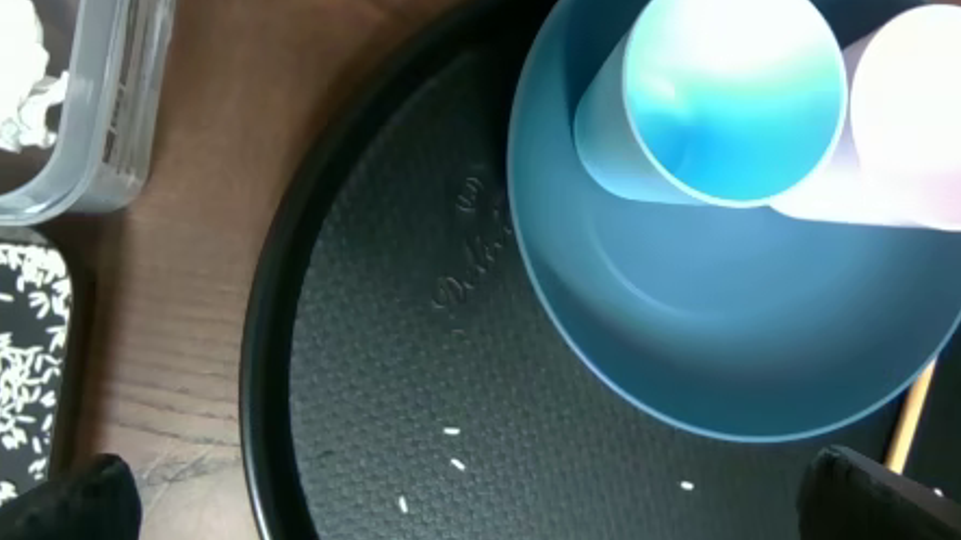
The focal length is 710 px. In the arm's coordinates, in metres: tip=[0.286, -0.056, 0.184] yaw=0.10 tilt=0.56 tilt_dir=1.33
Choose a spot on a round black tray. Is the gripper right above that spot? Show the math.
Round black tray: at (406, 348)
Where the gripper would land: (373, 355)
Error right in the image ≈ 0.012 m
Error up in the image ≈ 0.003 m
Image right, in the arm's axes = (cos(yaw), sin(yaw)) = (cos(0.10), sin(0.10)) = (0.995, 0.100)
Image up, in the arm's axes = (-sin(yaw), cos(yaw)) = (-0.100, 0.995)
Move = error right * image right + error up * image up = 0.012 * (0.995, 0.100) + 0.003 * (-0.100, 0.995) = (0.012, 0.004) m
New position = tip + move = (0.286, -0.056) + (0.012, 0.004) = (0.298, -0.052) m
Distance to move = sqrt(0.012^2 + 0.004^2) = 0.013 m
Lined up (within 0.02 m)? 0.013 < 0.02, so yes
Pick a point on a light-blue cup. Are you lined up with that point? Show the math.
Light-blue cup: at (714, 98)
Where the gripper would land: (373, 355)
Error right in the image ≈ 0.123 m
Error up in the image ≈ 0.098 m
Image right, in the arm's axes = (cos(yaw), sin(yaw)) = (cos(0.10), sin(0.10)) = (0.995, 0.100)
Image up, in the arm's axes = (-sin(yaw), cos(yaw)) = (-0.100, 0.995)
Move = error right * image right + error up * image up = 0.123 * (0.995, 0.100) + 0.098 * (-0.100, 0.995) = (0.113, 0.110) m
New position = tip + move = (0.286, -0.056) + (0.113, 0.110) = (0.399, 0.054) m
Distance to move = sqrt(0.113^2 + 0.110^2) = 0.158 m
Lined up (within 0.02 m)? 0.158 >= 0.02, so no
